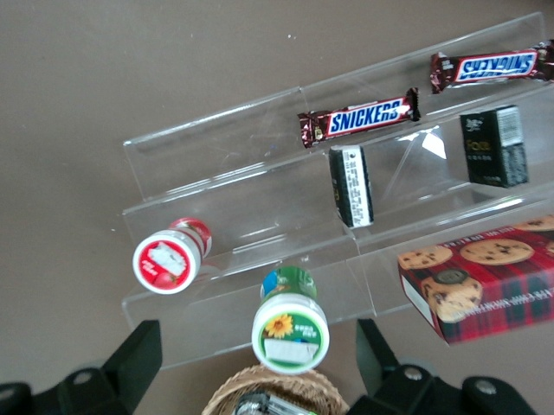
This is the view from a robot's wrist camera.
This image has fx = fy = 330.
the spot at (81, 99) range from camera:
43.0 cm.
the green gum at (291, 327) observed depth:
22.9 cm.
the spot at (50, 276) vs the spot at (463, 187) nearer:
The spot at (463, 187).
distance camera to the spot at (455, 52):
41.7 cm.
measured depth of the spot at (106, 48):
42.0 cm.
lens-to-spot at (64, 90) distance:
42.8 cm.
